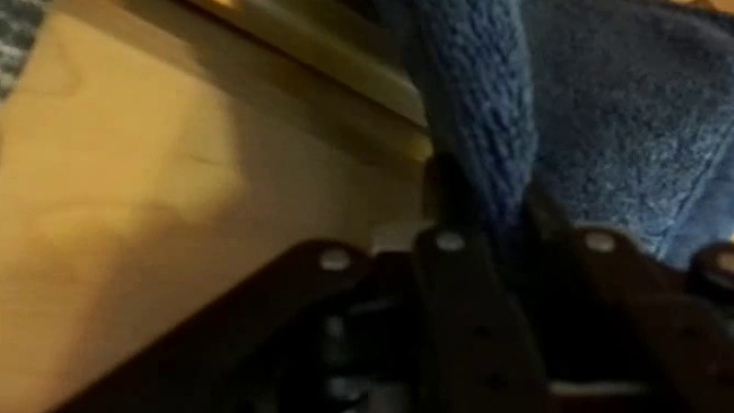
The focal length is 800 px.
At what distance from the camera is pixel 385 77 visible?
20.8 centimetres

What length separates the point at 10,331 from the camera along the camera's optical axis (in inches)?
4.90

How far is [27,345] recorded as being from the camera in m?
0.125

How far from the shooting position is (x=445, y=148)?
0.161 meters

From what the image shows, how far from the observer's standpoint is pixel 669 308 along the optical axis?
105mm

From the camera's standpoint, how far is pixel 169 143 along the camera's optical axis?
16.3 centimetres

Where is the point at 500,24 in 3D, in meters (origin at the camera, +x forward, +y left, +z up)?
(0.153, -0.026, 0.035)

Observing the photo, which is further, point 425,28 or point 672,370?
point 425,28

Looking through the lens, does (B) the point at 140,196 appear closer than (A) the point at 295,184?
Yes

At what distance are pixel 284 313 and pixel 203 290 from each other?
0.147ft

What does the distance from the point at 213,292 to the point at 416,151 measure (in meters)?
0.080

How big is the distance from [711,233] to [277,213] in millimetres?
102

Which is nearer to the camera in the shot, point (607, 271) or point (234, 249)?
point (607, 271)

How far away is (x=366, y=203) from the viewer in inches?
7.39

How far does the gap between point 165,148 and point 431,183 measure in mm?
54

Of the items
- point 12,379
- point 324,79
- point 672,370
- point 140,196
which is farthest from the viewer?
point 324,79

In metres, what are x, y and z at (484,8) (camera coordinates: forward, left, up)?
(0.153, -0.023, 0.038)

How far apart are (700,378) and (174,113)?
0.379 feet

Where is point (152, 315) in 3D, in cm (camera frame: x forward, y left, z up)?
(14.0, 3.7, -1.9)

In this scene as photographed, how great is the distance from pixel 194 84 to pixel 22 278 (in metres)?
0.064

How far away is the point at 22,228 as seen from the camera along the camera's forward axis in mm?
134

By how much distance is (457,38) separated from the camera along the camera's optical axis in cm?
15.2

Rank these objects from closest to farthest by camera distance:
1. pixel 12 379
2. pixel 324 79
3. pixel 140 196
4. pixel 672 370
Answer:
pixel 672 370 → pixel 12 379 → pixel 140 196 → pixel 324 79
